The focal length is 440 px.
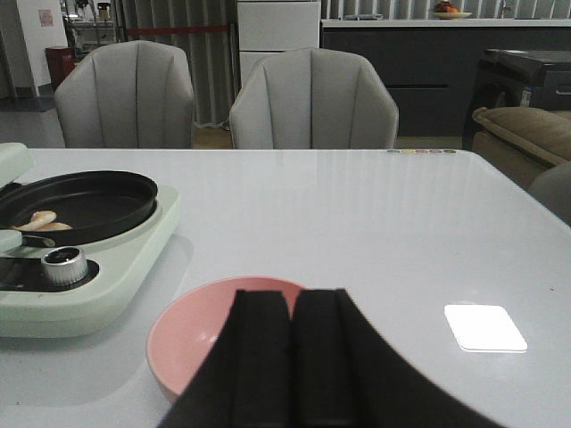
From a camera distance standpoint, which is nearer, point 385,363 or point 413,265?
point 385,363

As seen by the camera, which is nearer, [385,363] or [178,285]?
[385,363]

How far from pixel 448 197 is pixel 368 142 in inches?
23.33

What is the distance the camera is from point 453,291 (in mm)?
453

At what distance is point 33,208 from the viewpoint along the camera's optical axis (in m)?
0.509

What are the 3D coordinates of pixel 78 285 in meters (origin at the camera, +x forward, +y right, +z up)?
(0.358, -0.165, -0.066)

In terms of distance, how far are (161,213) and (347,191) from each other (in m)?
0.327

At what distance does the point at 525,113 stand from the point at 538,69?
27.8 centimetres

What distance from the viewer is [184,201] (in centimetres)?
66.9

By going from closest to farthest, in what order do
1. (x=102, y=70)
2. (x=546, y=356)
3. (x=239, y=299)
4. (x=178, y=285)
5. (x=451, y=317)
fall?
1. (x=239, y=299)
2. (x=546, y=356)
3. (x=451, y=317)
4. (x=178, y=285)
5. (x=102, y=70)

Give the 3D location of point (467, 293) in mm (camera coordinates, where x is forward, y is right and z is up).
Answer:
(450, 188, -92)

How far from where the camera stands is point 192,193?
69.9 centimetres

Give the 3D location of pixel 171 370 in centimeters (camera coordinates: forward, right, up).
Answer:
(31.4, -7.9, -11.8)

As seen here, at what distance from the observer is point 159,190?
546mm

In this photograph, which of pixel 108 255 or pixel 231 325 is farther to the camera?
pixel 108 255

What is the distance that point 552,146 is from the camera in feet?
4.164

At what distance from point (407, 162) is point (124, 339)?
0.622 m

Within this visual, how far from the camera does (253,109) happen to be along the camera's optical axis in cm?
126.2

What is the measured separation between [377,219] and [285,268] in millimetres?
181

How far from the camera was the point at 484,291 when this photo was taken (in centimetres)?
45.3

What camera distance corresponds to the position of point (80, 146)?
1.553 m

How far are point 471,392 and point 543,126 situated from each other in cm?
127.6

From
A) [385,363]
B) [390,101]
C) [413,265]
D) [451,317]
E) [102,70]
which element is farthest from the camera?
[102,70]
